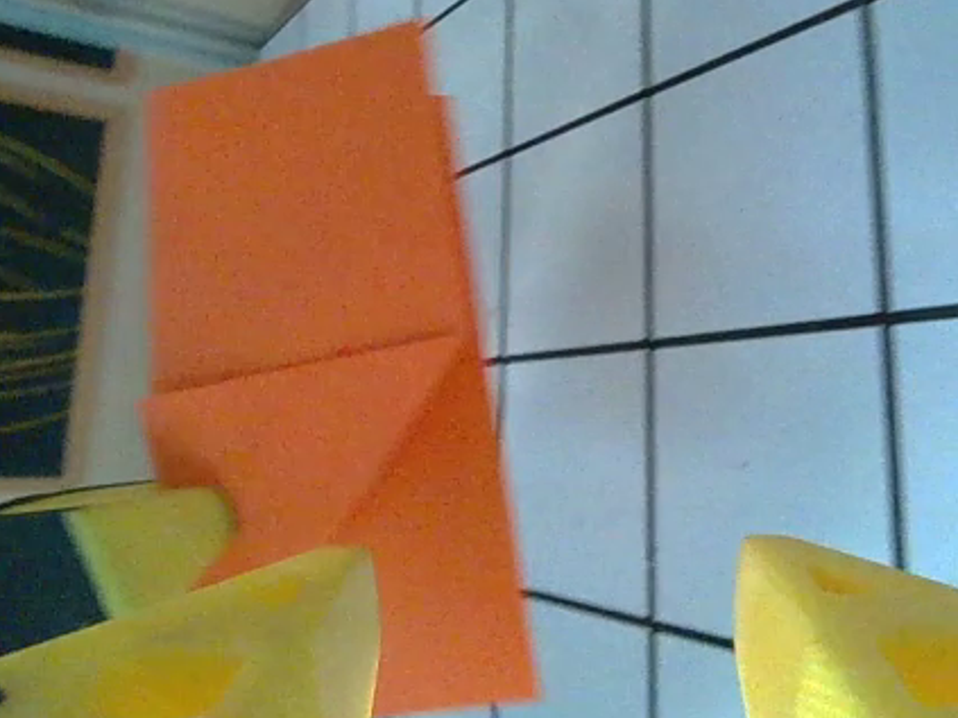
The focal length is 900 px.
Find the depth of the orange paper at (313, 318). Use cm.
25.3 cm.
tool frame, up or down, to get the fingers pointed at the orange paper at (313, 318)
Down.
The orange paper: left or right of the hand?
Left.
